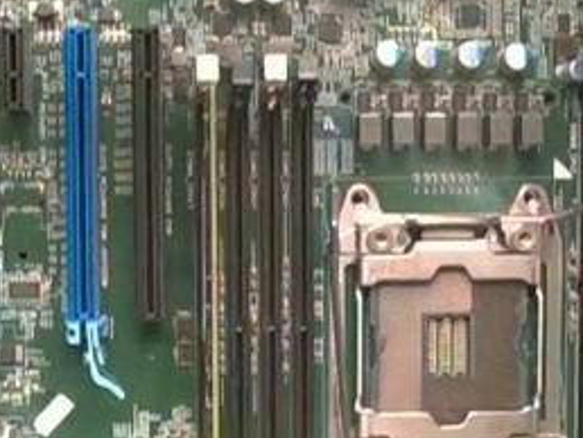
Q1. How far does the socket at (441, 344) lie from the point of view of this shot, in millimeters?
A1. It's 291 millimeters away.

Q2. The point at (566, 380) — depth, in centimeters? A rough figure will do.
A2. About 30 centimeters from the camera.

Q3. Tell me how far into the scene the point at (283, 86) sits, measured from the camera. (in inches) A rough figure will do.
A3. It's roughly 11 inches from the lens.

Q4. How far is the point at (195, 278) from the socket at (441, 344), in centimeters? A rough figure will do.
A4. That's roughly 8 centimeters.

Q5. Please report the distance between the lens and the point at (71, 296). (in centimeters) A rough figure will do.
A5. It's 27 centimeters away.

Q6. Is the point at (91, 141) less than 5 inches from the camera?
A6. No

